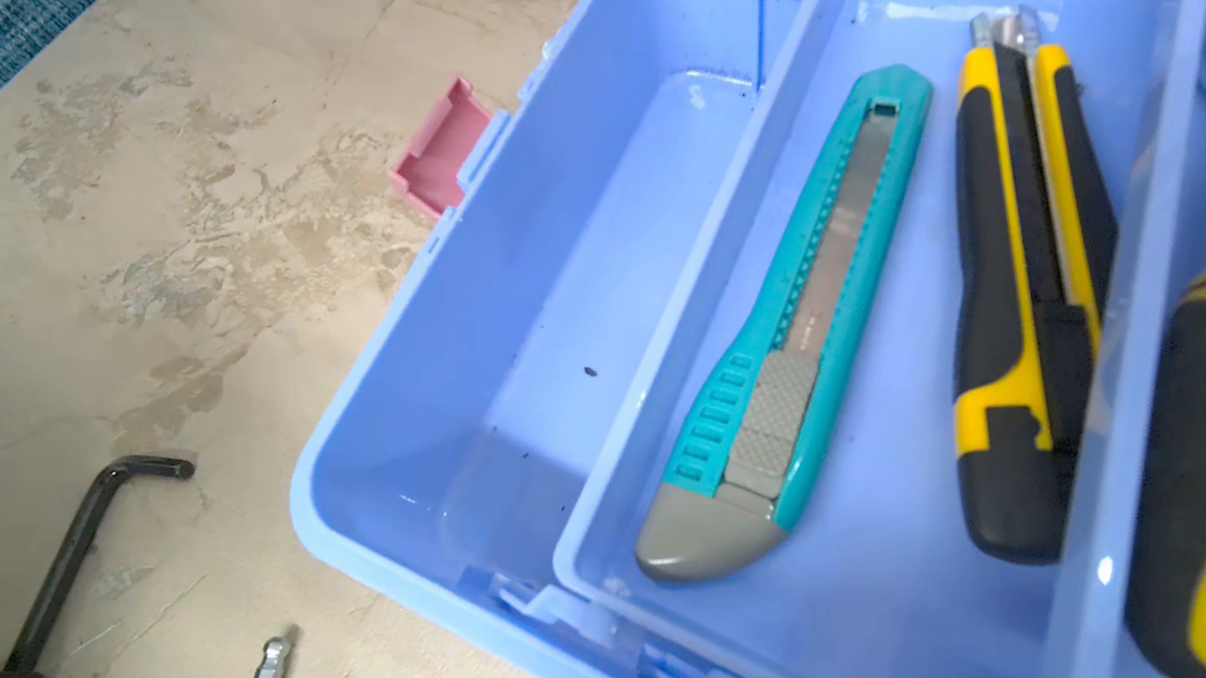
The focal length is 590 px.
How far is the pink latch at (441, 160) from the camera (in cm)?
23.1
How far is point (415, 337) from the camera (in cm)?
19.5
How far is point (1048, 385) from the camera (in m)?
0.130
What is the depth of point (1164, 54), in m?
0.120
